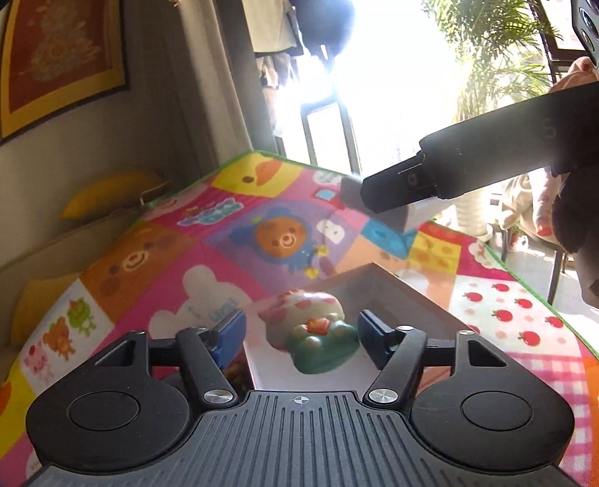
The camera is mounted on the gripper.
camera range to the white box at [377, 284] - 36.4 centimeters
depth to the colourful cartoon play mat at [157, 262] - 39.6 centimeters
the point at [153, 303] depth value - 35.9 centimeters
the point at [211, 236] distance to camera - 44.4 centimeters
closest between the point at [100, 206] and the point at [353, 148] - The point at [100, 206]
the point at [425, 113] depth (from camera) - 162.0 centimeters
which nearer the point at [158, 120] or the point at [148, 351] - The point at [148, 351]
